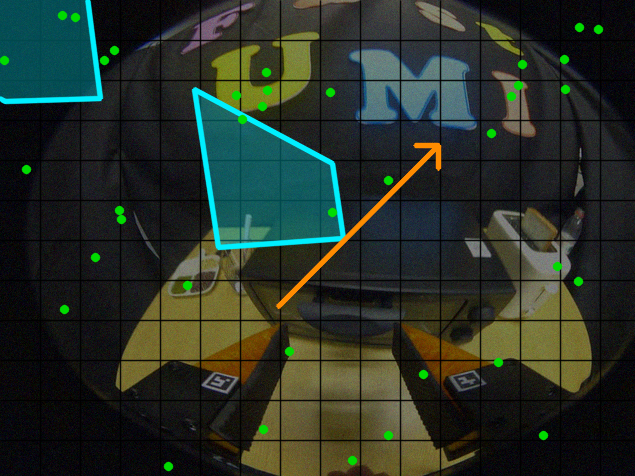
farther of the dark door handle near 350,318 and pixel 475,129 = pixel 475,129
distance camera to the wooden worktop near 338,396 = 0.219 meters
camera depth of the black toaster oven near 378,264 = 0.211 meters
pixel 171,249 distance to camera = 0.567 meters
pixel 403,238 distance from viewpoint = 0.243 meters
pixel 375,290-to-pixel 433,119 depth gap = 0.263 meters
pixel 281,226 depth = 0.300 meters
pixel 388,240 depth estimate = 0.243 meters
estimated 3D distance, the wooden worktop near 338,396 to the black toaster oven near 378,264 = 0.234 meters
